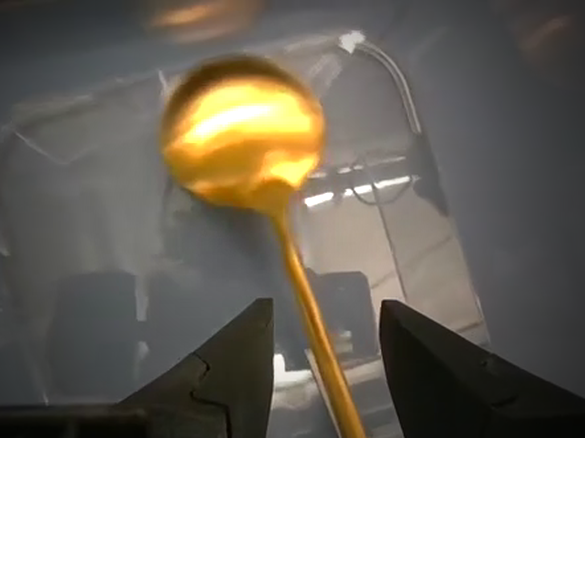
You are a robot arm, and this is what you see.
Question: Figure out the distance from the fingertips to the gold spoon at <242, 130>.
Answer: 5.7 cm

